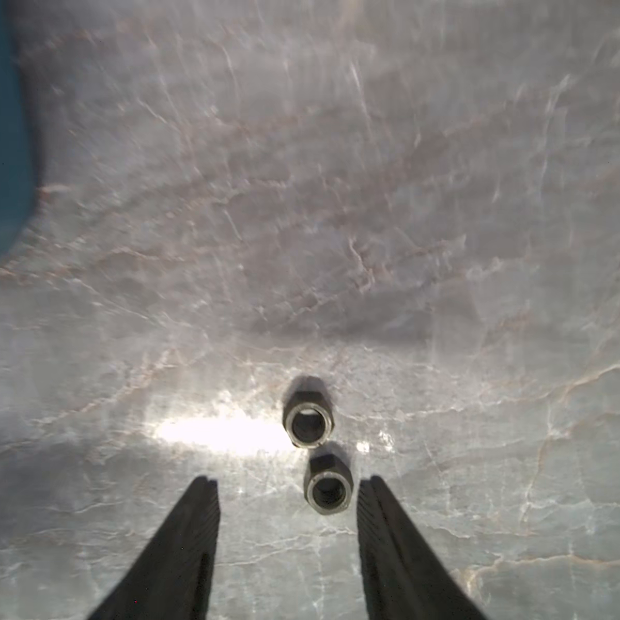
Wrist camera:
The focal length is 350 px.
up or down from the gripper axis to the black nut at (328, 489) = down
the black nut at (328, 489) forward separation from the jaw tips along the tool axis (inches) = 1.8
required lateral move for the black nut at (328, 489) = right
